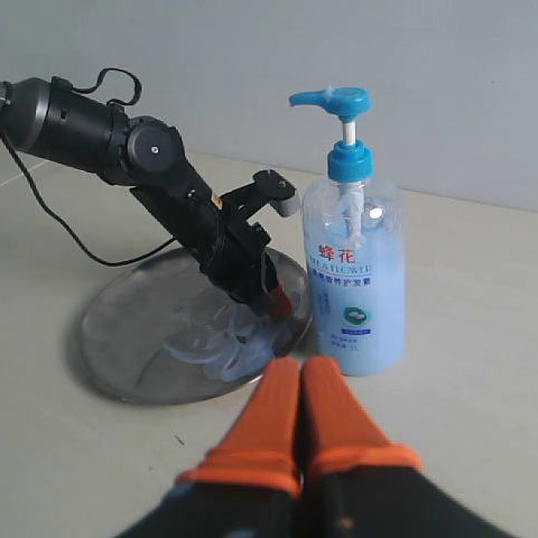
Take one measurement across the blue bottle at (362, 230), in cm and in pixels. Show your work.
True span ≈ 8.1 cm
Edges: (304, 236), (401, 227)
Apparent span = √((401 - 304)² + (236 - 227)²) = 97 px
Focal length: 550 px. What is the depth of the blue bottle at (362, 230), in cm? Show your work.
Distance from the camera = focal length × true span / apparent span = 550 × 8.1 / 97 = 45.9 cm
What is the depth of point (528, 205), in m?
0.71
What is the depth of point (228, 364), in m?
0.56
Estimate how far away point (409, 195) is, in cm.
78.0
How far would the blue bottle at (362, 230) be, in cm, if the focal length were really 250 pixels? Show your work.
Distance from the camera = focal length × true span / apparent span = 250 × 8.1 / 97 = 20.9 cm
